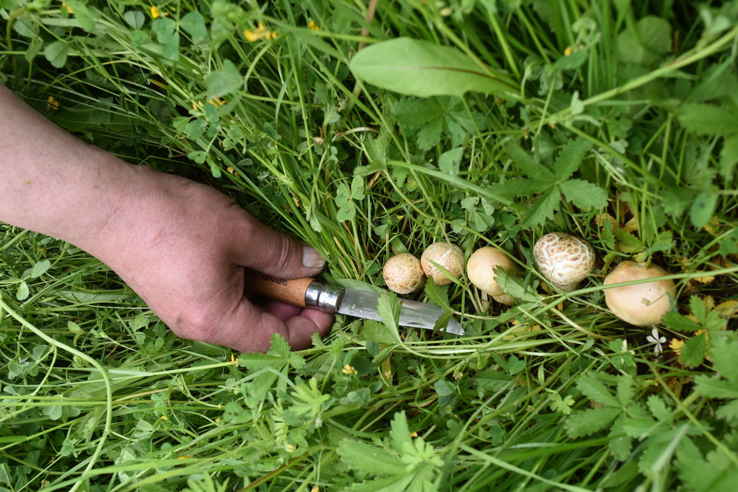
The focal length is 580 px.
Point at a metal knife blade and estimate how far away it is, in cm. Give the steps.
Position in the image: (406, 311)
Endpoints: (340, 299), (463, 329)
Apparent size = sqrt((463 - 340)**2 + (329 - 299)**2) = 127 px
True size ~ 8.7 cm
Distance = focal length * true size / apparent size = 580 * 8.7 / 127 = 39.7 cm
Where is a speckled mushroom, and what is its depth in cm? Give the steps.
Position in the image: (564, 259)
Endpoints: (536, 243), (588, 274)
Apparent size = sqrt((588 - 536)**2 + (274 - 243)**2) = 61 px
True size ~ 3.4 cm
Distance = focal length * true size / apparent size = 580 * 3.4 / 61 = 32.3 cm
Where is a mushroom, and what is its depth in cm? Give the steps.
Position in the image: (639, 294)
Endpoints: (604, 279), (671, 306)
Apparent size = sqrt((671 - 604)**2 + (306 - 279)**2) = 72 px
True size ~ 3.8 cm
Distance = focal length * true size / apparent size = 580 * 3.8 / 72 = 30.6 cm
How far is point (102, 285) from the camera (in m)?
0.47
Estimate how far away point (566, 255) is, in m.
0.32
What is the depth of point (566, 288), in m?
0.34
